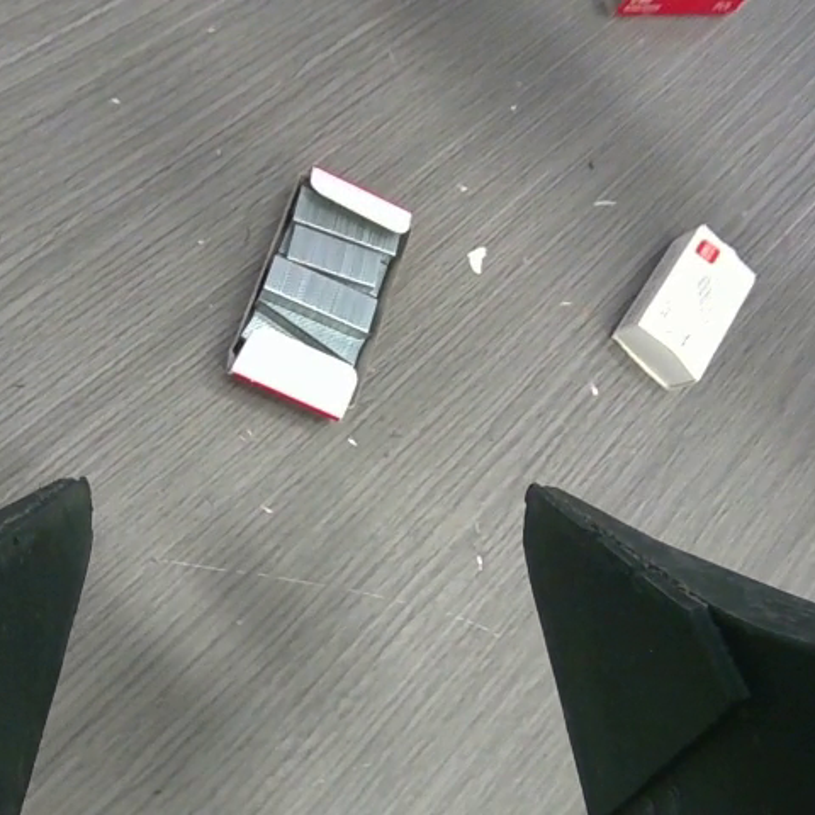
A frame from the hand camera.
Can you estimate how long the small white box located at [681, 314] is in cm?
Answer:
6
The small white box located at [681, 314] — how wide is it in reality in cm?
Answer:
3
